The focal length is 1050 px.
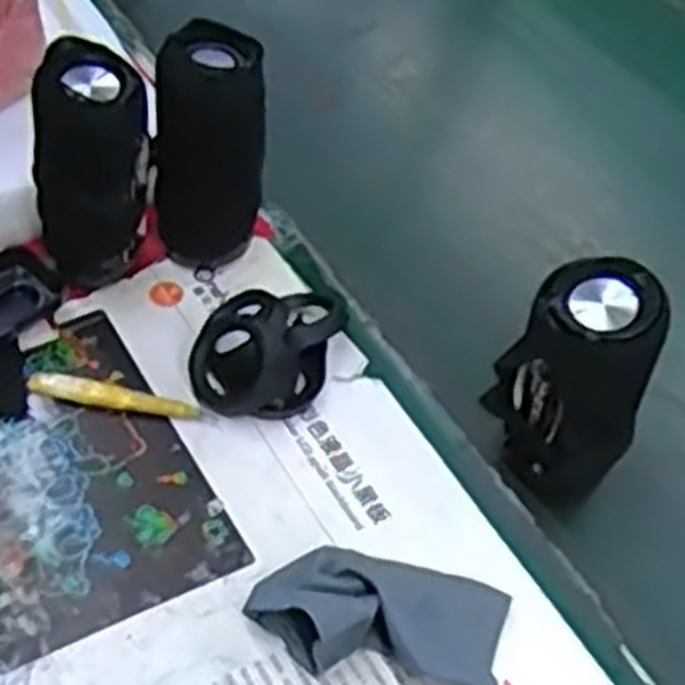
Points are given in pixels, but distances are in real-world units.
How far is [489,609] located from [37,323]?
0.328m

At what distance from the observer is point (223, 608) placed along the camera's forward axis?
545mm

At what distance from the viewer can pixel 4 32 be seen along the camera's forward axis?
751 mm

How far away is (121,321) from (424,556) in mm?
251

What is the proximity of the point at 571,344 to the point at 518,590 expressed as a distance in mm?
137

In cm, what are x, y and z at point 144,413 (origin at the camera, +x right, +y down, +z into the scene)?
(-12.0, 4.3, 62.5)

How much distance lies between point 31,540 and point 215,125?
10.68 inches

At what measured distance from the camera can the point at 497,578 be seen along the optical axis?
1.862 ft

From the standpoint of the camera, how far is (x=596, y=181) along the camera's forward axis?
2.688 ft

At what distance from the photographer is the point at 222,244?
70.6cm

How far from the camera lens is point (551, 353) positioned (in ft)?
1.771

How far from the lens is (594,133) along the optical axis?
84.8cm

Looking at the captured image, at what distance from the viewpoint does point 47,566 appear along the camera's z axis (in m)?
0.555

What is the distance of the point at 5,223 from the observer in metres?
0.701

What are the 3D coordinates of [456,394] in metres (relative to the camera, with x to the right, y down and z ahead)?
(0.068, 0.033, 0.650)

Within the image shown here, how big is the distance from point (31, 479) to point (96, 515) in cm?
4.6

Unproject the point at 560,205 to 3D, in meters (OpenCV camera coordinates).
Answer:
(0.160, -0.100, 0.806)

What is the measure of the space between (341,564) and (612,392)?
0.167 metres
